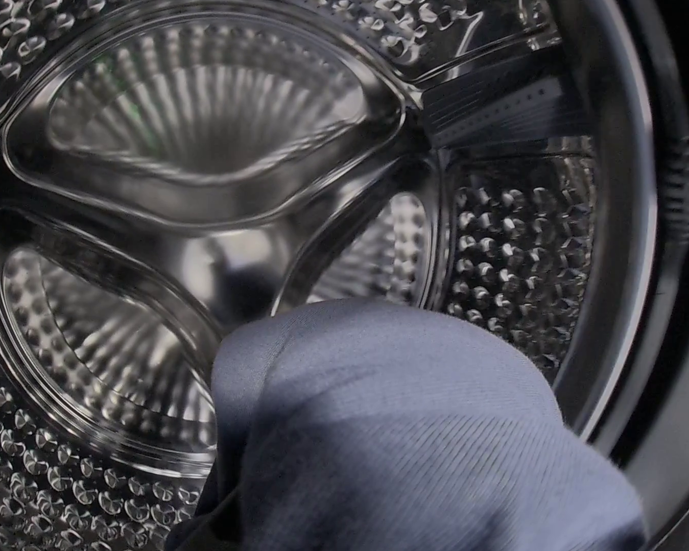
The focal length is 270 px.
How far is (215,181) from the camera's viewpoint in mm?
198

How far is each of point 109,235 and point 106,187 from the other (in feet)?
0.131

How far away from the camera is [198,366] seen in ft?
0.710

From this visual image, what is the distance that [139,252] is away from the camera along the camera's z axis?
184 mm

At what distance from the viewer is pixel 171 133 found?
176 mm

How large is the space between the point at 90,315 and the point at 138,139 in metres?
0.157

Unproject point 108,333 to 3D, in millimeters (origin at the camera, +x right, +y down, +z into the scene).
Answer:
(-208, 47, 178)

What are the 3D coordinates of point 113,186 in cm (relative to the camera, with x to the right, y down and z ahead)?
(-18.3, -7.8, 16.4)

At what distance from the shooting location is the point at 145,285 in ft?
0.626

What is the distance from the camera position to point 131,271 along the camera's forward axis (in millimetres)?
183

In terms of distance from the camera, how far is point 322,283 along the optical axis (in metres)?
0.257

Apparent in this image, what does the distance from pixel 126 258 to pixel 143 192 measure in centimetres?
5.7

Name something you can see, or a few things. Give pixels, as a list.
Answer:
- steel drum (187, 118)

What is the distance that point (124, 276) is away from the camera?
18.2 cm
